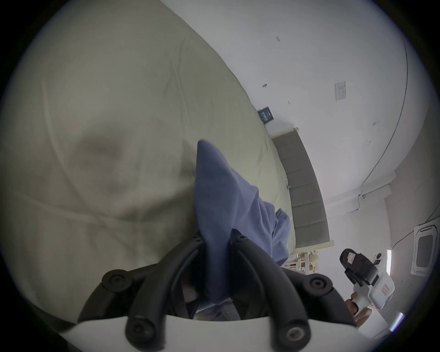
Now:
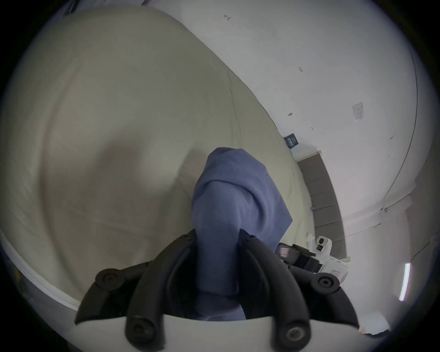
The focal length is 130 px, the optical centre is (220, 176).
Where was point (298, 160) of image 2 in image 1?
[274, 137]
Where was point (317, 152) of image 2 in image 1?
[294, 129]
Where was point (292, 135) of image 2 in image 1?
[267, 108]
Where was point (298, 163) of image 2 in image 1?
[273, 139]
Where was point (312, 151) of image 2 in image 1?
[289, 128]
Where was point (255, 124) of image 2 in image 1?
[214, 75]
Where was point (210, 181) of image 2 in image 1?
moved
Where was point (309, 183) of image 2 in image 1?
[284, 160]
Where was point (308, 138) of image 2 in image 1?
[284, 114]
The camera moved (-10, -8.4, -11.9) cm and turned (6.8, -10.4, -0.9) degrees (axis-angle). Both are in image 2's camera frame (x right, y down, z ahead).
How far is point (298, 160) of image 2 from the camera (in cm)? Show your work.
Same point in image 1: (274, 137)
Lens distortion: too large to triangulate
Depth by eye: about 137.0 cm
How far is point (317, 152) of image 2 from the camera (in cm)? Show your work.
Same point in image 1: (294, 129)
Lens distortion: too large to triangulate
Depth by eye: about 122.0 cm
